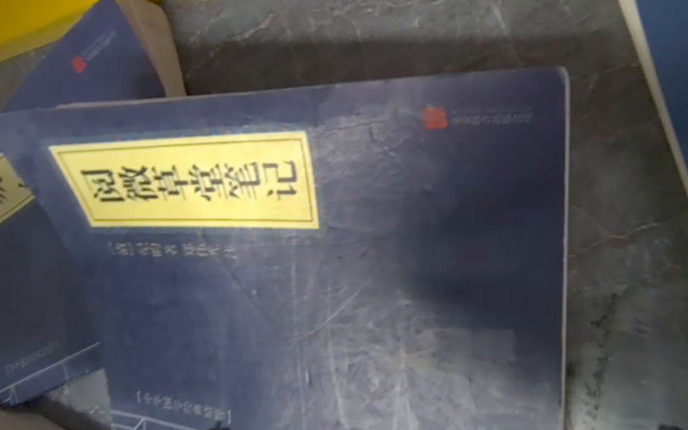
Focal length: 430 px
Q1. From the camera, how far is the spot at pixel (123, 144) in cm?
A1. approximately 16.7 cm

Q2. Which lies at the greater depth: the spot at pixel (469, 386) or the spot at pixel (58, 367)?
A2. the spot at pixel (58, 367)

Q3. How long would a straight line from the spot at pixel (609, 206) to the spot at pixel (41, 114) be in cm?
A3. approximately 18.3 cm

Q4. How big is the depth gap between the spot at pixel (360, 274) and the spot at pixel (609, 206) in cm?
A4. approximately 3.4 cm

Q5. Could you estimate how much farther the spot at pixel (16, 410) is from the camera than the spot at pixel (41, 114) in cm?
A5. approximately 12.3 cm

